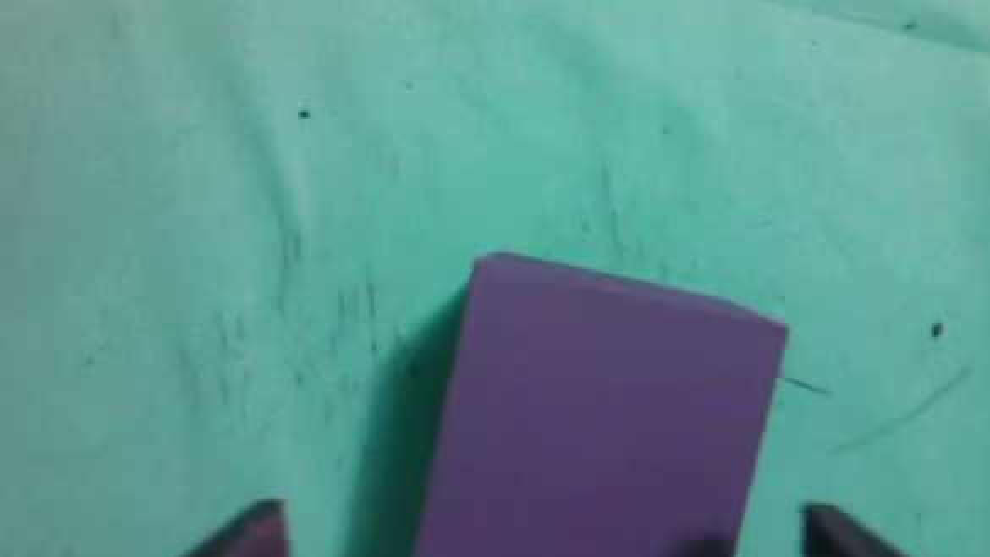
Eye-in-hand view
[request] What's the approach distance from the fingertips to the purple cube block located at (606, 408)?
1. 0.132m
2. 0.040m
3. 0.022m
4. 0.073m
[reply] 3. 0.022m
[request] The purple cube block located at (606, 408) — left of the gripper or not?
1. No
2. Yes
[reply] 1. No
